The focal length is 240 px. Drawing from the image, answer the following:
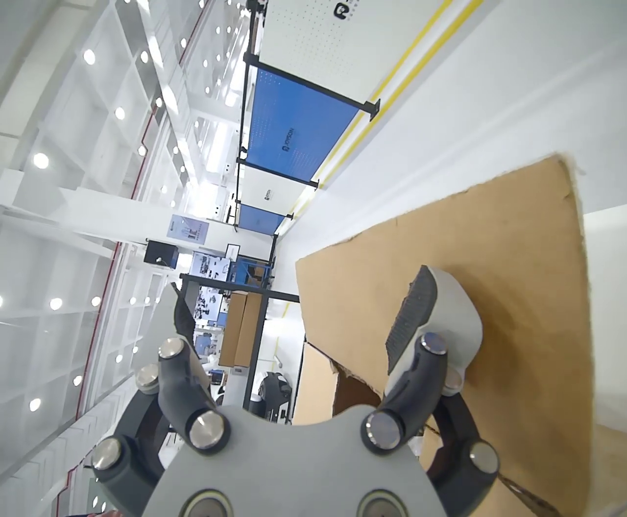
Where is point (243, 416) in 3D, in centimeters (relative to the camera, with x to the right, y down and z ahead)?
(-1.6, 4.0, 6.2)

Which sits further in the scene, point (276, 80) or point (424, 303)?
point (276, 80)

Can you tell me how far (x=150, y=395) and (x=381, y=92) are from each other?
2.510 m

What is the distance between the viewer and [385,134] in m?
1.809

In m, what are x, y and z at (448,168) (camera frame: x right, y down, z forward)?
(0.740, -0.470, 1.160)

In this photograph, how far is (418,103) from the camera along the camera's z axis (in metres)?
1.489

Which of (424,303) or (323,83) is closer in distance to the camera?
(424,303)

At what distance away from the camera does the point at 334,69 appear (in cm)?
180.2

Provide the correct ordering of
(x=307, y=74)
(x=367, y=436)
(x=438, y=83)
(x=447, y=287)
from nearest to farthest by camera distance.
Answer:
(x=367, y=436)
(x=447, y=287)
(x=438, y=83)
(x=307, y=74)

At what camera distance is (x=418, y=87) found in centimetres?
150.2

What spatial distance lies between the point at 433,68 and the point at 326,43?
0.783 meters

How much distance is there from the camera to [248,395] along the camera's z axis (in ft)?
3.007

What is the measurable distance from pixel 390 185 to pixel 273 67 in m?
1.361

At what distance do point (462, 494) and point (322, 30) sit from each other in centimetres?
223.6

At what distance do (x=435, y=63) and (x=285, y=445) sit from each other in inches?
79.74

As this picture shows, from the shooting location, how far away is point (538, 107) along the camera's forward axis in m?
0.772

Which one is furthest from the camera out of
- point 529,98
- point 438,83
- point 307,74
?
point 307,74

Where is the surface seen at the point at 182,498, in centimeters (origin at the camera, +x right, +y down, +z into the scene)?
(-2.8, 5.5, 5.2)

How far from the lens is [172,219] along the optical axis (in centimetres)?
382.6

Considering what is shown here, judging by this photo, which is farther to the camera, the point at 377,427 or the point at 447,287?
the point at 447,287

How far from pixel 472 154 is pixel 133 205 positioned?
4440 millimetres

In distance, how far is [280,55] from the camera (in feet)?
5.688

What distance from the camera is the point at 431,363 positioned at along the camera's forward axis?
2.66 inches
